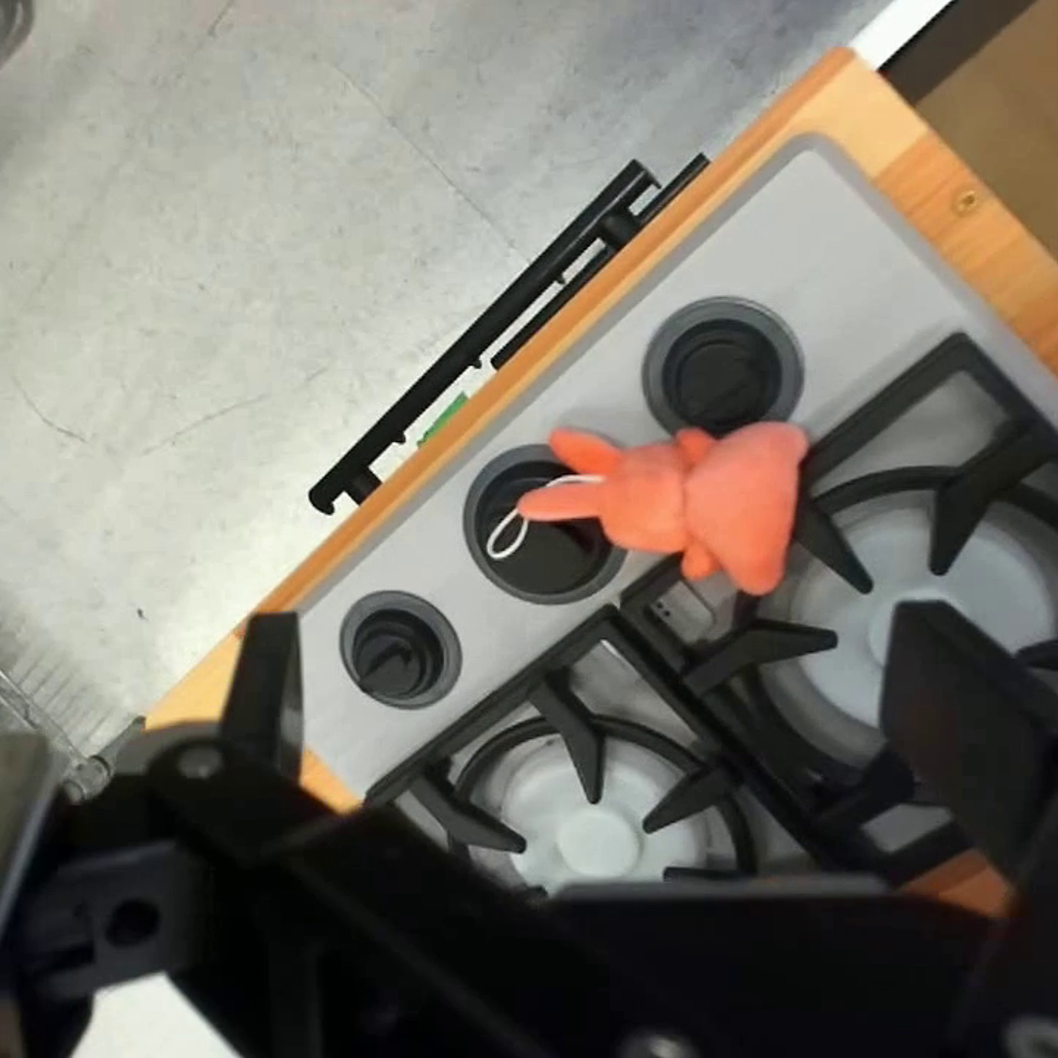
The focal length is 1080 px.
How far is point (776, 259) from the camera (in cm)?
33.0
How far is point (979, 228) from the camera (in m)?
0.324
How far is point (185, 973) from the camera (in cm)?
11.3
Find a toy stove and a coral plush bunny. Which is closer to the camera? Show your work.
Toy stove: pixel (607, 717), depth ≈ 38.7 cm
Coral plush bunny: pixel (692, 494), depth ≈ 32.7 cm
Comparison: 32.7 < 38.7
Closer: coral plush bunny
